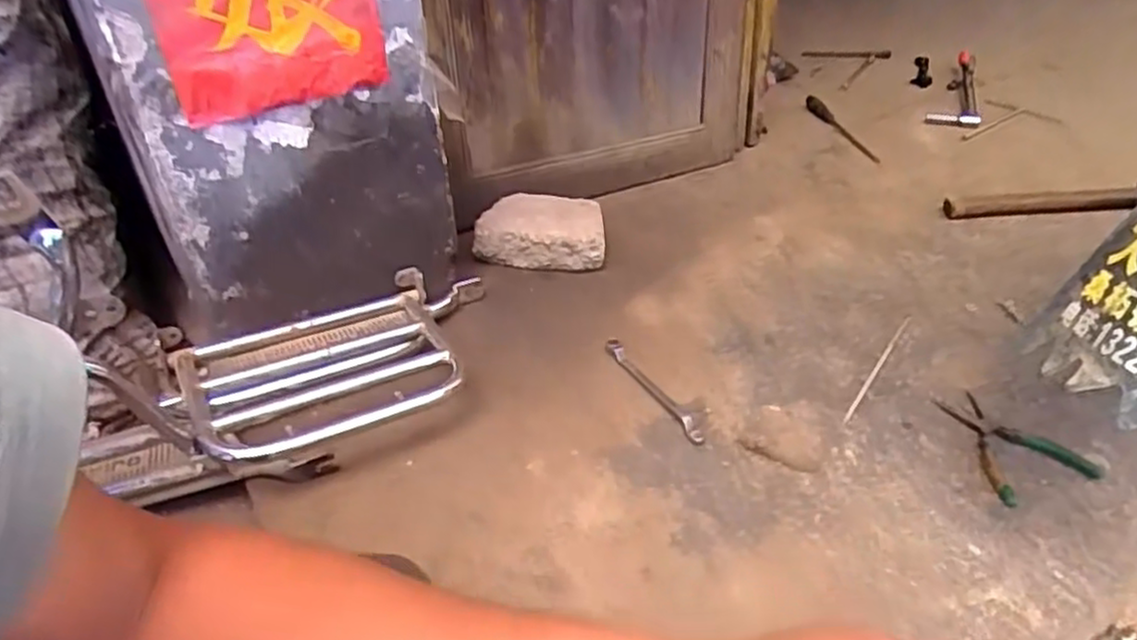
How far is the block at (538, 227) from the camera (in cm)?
130.7
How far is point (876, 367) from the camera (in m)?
1.045
